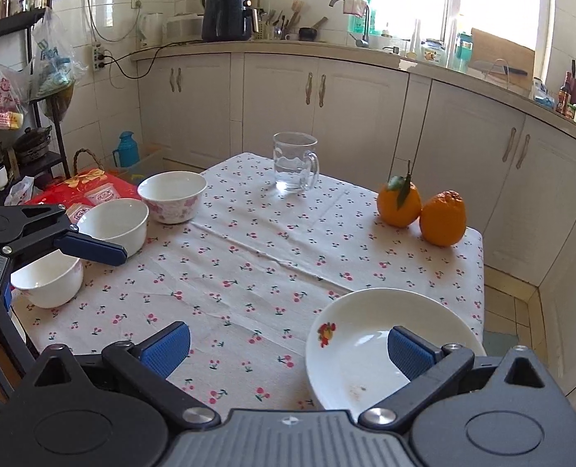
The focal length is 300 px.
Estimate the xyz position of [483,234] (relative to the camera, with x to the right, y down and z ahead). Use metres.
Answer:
(0.826, -0.010, 1.116)

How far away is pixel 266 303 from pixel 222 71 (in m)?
1.39

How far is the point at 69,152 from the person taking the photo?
1.41 meters

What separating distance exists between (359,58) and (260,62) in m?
0.47

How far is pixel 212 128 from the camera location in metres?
1.57

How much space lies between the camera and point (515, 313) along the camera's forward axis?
1.06 metres

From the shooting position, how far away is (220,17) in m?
1.22

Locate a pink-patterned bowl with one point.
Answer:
(172, 195)

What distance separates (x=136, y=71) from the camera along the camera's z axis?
1.59 metres

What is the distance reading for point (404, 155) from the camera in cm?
115.7

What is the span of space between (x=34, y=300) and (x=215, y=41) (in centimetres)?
146.8

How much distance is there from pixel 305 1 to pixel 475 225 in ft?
4.92

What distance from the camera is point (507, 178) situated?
0.96 m

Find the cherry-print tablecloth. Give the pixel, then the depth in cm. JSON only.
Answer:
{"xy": [258, 261], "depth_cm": 40.7}

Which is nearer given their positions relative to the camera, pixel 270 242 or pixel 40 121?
pixel 270 242

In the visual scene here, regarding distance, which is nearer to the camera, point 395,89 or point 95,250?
point 95,250

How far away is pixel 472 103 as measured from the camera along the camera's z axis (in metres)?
0.91

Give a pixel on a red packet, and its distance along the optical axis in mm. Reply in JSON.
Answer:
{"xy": [90, 182], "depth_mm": 634}

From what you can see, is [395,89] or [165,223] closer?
[165,223]

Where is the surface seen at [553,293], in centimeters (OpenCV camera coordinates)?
(108.3, 21.7, 88.8)
